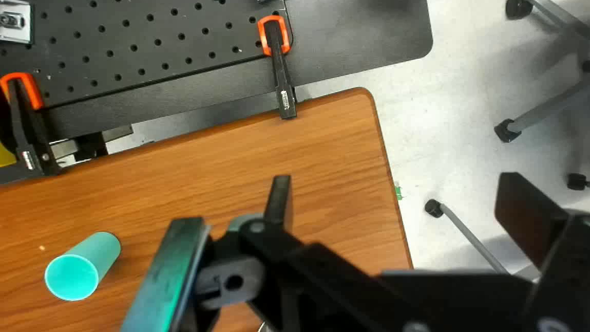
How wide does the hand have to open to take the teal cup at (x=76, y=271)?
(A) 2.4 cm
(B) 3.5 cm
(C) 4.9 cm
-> C
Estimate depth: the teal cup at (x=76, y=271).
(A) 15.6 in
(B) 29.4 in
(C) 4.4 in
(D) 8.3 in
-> A
